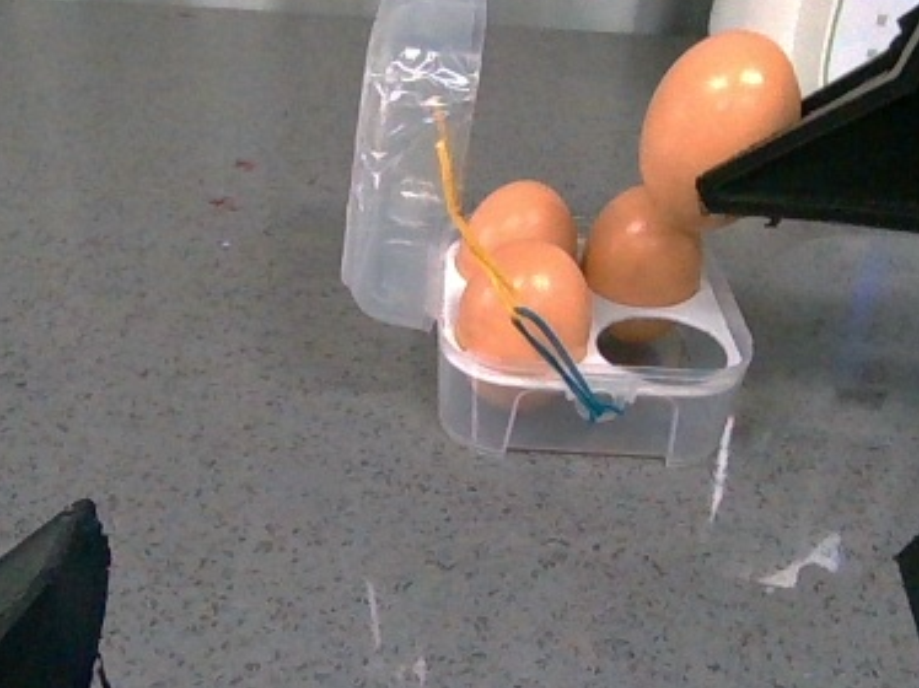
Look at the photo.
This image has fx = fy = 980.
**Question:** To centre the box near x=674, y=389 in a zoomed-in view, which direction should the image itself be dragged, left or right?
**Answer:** left

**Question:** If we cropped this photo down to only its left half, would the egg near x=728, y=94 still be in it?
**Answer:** no

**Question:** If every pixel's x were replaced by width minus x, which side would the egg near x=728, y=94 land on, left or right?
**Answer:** left

